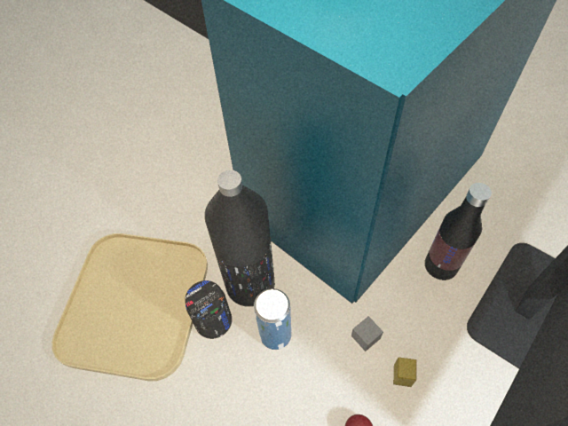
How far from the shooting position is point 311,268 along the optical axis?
88.5cm

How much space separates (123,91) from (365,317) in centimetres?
75.0

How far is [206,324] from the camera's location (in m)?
0.772

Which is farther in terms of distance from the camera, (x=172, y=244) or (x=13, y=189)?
(x=13, y=189)

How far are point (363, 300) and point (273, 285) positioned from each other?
157 millimetres

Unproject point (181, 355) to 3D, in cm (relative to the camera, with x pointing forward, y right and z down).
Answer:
(80.9, -16.6, 23.0)

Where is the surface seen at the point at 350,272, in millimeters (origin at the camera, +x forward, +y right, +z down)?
(780, 103, 92)

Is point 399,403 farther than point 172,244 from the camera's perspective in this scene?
No

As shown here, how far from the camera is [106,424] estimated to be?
2.521 ft

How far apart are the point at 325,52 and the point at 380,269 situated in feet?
1.541

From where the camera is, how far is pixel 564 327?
587 millimetres

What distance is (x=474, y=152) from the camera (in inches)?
36.64

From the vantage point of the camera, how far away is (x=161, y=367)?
0.810m

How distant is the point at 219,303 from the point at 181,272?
0.557 feet

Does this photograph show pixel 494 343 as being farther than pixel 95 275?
No

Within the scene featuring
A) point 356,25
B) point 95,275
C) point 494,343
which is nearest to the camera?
point 356,25

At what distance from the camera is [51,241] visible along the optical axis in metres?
0.946

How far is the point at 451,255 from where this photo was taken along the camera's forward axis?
805 mm

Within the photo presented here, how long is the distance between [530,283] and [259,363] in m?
0.483

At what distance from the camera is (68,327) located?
2.793ft

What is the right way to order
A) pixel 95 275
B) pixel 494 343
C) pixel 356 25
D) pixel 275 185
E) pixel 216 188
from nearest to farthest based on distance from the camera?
pixel 356 25 < pixel 275 185 < pixel 494 343 < pixel 95 275 < pixel 216 188

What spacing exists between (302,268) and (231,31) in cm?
46.3

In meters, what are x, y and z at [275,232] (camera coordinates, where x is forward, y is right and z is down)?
(0.886, -0.015, 0.034)
